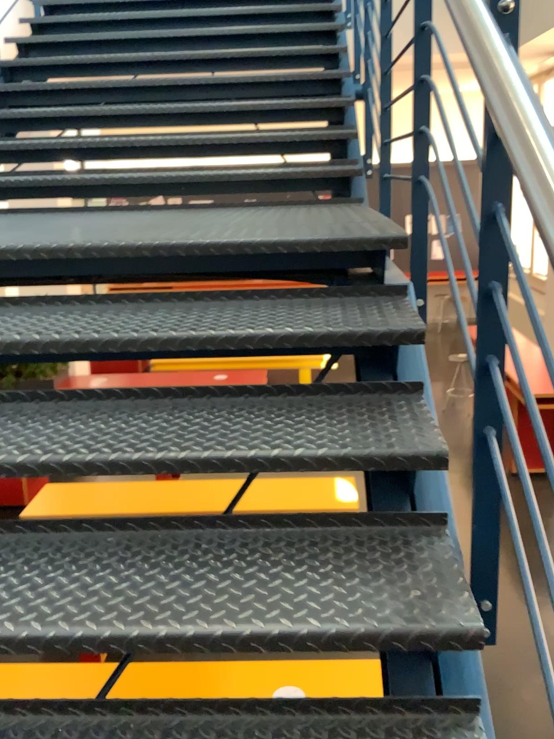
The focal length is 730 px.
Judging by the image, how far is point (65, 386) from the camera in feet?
5.71

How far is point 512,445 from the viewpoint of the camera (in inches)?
47.1

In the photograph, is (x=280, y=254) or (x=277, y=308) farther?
(x=280, y=254)

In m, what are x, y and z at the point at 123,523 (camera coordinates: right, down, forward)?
(-0.30, 0.31, 1.47)

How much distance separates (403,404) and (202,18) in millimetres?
4184

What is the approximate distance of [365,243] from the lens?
1.88 meters

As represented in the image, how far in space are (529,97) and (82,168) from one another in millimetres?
3192

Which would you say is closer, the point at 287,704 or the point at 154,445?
the point at 287,704

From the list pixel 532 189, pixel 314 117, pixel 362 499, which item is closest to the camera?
pixel 532 189

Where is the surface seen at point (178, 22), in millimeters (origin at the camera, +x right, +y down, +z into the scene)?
(-668, -2347, 4857)

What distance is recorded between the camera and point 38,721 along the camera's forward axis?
48.2 inches

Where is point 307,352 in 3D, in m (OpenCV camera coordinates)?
(0.07, -0.04, 1.76)

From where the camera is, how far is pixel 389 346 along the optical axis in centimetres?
172

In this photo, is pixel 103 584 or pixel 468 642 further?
pixel 103 584

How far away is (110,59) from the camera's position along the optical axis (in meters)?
4.44

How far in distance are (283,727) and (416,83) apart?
169 cm

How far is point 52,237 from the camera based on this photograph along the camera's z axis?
2005mm

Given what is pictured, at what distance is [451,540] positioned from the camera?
1381 millimetres

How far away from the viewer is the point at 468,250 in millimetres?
1411

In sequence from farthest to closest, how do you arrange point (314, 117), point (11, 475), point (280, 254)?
point (314, 117) > point (280, 254) > point (11, 475)

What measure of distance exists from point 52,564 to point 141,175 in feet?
7.98

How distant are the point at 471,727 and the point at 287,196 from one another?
102 inches

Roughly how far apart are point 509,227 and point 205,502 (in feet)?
2.66
